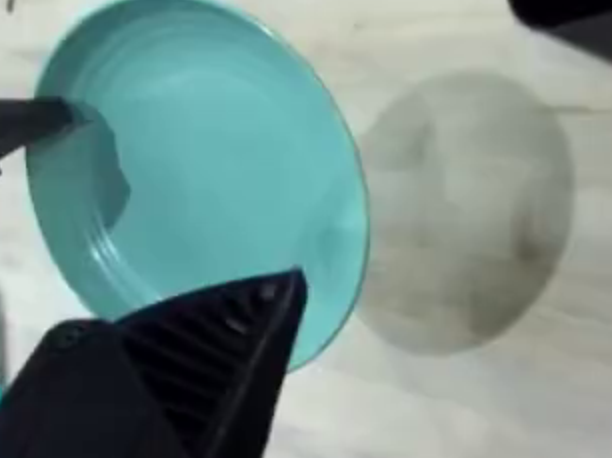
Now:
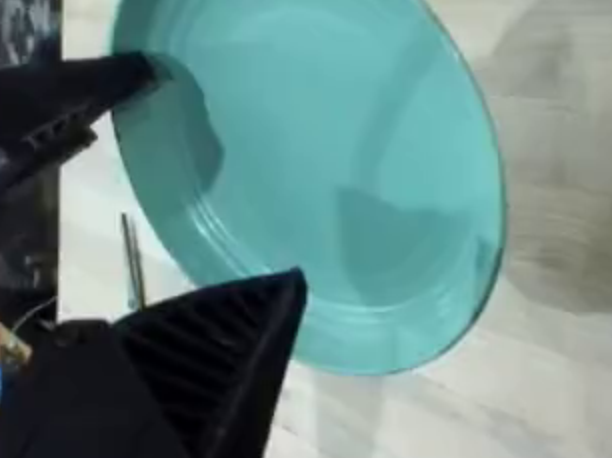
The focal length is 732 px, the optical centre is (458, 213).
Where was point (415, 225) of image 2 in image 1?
[295, 254]
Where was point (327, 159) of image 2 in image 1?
[223, 199]
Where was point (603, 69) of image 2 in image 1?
[459, 149]
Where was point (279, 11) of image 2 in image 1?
[193, 75]
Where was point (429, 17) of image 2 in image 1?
[316, 83]
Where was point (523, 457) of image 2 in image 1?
out of view
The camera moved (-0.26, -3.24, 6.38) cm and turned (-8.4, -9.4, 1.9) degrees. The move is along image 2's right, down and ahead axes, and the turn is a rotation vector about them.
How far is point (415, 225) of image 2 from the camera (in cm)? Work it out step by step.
Match in image 1: (295, 254)
Lens distortion: small
Without the rotation = (295, 254) rotated by (8.4, 9.4, -1.9) degrees = (417, 150)
Shift in y = 150 - 225 = -75 px
Pixels from centre = 150 - 213 = -63 px
Depth = (focal length × move down - pixels from centre × move ahead) / shift = (732 × (-3.24) - (-63) × 6.38) / (-75) = (-2371.68 - (-401.94)) / (-75) = -1969.74 / (-75) = 26.3 cm
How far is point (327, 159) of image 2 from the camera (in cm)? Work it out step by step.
Match in image 1: (223, 199)
Lens distortion: small
Without the rotation = (223, 199) rotated by (8.4, 9.4, -1.9) degrees = (346, 99)
Shift in y = 99 - 159 = -60 px
Pixels from centre = 99 - 213 = -114 px
Depth = (focal length × move down - pixels from centre × move ahead) / shift = (732 × (-3.24) - (-114) × 6.38) / (-60) = (-2371.68 - (-727.32)) / (-60) = -1644.36 / (-60) = 27.4 cm
